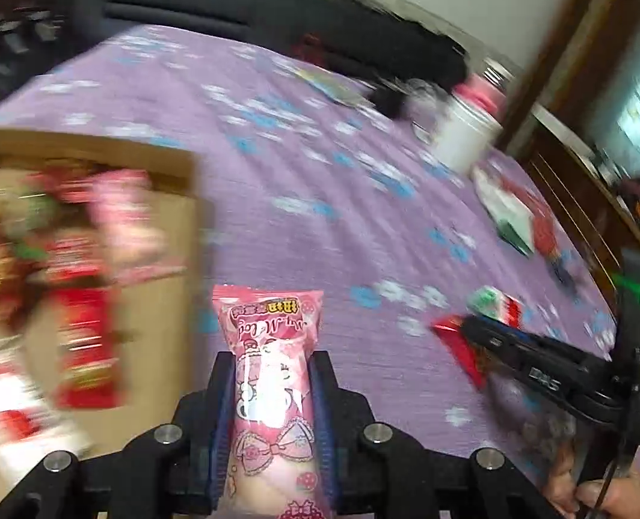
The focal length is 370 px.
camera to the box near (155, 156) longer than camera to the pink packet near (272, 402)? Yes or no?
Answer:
Yes.
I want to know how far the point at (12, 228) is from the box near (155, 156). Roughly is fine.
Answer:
Roughly 122mm.
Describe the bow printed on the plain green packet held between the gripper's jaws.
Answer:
The packet with the bow held between the jaws is pink, not plain green.
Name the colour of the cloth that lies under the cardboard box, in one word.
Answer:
Purple
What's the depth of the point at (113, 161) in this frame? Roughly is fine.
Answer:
248mm, roughly.
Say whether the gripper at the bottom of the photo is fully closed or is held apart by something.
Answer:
It isn't fully closed, as its jaws are held apart by the packet between them.
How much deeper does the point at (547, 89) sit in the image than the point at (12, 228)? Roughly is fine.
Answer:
The point at (547, 89) is farther by 1233mm.
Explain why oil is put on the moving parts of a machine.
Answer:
Oil reduces friction, so the parts move smoothly and wear out more slowly.
